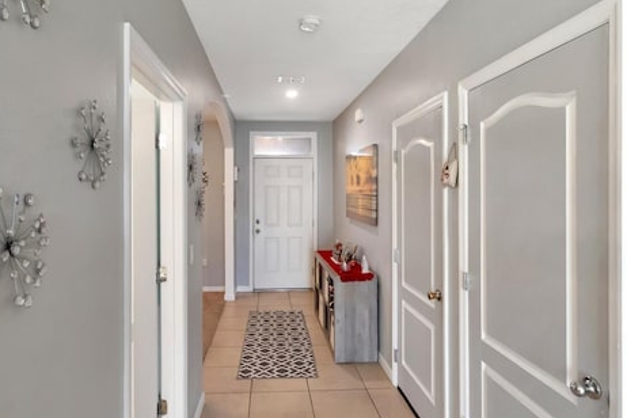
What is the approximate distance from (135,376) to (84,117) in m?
1.51

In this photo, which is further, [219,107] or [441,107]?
[219,107]

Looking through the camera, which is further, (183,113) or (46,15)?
(183,113)

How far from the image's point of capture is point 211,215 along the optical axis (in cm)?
601

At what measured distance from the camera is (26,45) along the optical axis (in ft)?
2.36

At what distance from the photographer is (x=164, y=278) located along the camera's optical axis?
2069 mm

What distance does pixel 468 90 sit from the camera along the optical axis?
6.35ft

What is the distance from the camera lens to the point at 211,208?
237 inches

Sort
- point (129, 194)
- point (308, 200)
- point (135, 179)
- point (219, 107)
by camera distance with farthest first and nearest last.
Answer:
point (308, 200) → point (219, 107) → point (135, 179) → point (129, 194)

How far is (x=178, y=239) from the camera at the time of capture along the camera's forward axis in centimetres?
209

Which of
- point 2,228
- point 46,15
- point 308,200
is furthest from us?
point 308,200

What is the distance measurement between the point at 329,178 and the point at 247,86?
2.40m

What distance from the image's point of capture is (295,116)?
17.8 feet

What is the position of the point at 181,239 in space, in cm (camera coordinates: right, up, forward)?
(-72, -16, 209)

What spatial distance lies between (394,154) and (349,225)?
1.82 m

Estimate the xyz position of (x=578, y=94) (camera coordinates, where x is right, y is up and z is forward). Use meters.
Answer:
(0.84, 0.37, 1.29)

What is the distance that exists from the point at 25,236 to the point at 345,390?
111 inches

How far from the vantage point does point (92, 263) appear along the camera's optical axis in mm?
1041

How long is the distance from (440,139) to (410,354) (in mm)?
1540

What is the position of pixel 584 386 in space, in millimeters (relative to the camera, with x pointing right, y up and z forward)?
(831, -546, 1278)

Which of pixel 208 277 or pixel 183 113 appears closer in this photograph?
pixel 183 113

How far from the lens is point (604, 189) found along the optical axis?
4.00ft

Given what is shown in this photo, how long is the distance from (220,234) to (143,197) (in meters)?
4.11
